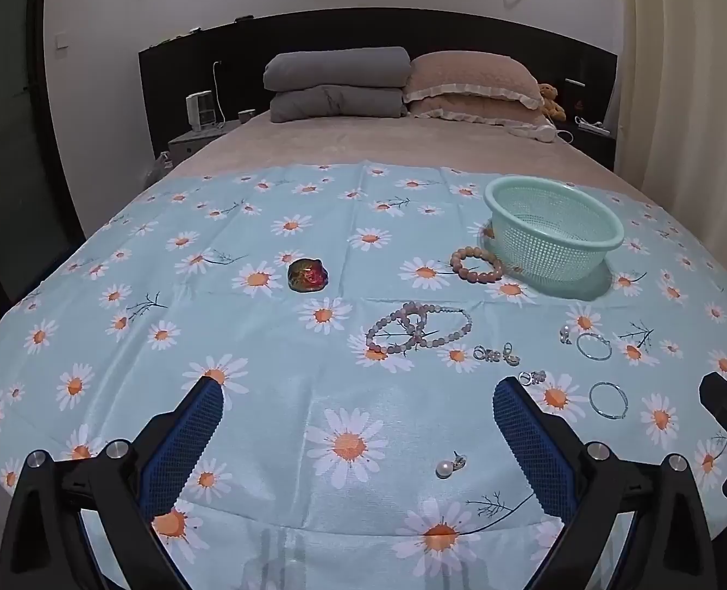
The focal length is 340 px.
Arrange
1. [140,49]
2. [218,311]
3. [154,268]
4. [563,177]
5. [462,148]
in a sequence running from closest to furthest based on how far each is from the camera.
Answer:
[218,311]
[154,268]
[563,177]
[462,148]
[140,49]

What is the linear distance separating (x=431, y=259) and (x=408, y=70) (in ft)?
3.984

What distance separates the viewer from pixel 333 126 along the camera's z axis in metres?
1.122

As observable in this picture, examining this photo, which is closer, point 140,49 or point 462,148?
point 462,148

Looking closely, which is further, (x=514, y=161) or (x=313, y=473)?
(x=514, y=161)

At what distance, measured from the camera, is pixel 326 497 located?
20.1cm

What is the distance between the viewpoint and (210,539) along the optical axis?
169 mm

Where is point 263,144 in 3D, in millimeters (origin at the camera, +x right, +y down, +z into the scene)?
(-316, -477, 951)

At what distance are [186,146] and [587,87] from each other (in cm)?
231.8

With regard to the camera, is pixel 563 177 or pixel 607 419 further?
pixel 563 177

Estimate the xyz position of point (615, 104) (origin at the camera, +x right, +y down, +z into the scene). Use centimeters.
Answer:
(151.4, -111.2, 131.3)

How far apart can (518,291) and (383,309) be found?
0.163m

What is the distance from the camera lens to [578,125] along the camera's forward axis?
55.00 inches

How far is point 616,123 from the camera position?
4.355 ft

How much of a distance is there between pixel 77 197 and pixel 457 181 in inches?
71.52

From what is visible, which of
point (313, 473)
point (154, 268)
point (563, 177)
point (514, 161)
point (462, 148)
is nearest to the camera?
point (313, 473)

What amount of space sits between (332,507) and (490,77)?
5.207ft

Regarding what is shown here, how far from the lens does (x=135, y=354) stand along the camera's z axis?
28.4cm

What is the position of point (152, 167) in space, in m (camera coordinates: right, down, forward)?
(-1.440, -0.861, 1.836)

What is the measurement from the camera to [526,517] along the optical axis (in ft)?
0.594

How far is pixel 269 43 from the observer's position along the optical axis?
4.616 ft

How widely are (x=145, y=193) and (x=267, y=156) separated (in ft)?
1.140

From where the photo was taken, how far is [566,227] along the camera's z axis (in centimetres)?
46.4
